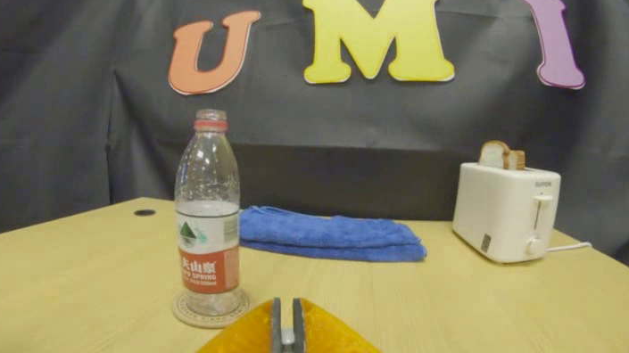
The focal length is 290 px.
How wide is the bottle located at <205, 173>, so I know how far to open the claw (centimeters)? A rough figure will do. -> Best guess: 6 centimeters.
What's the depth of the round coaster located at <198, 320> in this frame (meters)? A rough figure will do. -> Its depth is about 0.26 meters.
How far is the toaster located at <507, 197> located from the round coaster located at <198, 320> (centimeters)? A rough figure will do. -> Looks like 47 centimeters.
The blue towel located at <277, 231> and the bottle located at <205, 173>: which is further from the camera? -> My answer is the blue towel.
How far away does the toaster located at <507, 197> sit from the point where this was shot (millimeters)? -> Close to 367 millimeters.
